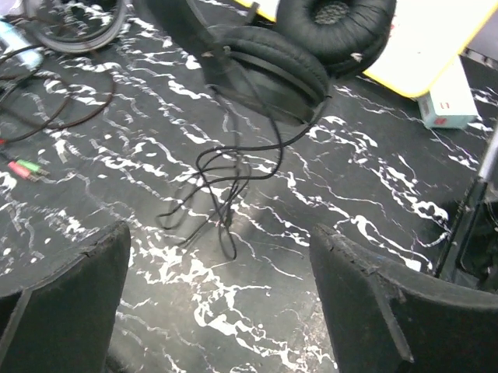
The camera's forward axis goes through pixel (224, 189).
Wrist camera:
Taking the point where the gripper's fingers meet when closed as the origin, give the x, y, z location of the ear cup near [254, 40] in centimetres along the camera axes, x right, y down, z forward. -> (1.8, -9.4, 2.2)
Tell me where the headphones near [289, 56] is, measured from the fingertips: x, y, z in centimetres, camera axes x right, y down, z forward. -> (3.5, -8.6, 2.2)
